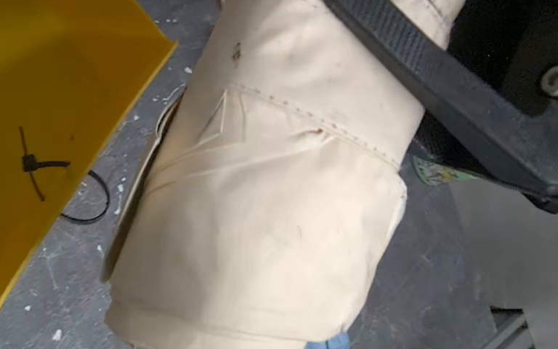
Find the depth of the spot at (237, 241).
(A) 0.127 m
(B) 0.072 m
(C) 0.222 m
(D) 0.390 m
A
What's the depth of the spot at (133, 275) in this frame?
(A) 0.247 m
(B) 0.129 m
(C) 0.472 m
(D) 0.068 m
B
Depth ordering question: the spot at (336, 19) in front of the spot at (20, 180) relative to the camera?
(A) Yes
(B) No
A
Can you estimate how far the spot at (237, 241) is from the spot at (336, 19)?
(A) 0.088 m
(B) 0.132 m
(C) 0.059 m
C
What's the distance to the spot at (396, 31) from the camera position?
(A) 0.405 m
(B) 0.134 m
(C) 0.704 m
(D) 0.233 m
B
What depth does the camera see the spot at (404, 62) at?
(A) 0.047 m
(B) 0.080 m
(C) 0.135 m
C
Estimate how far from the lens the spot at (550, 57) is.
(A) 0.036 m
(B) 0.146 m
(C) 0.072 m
B
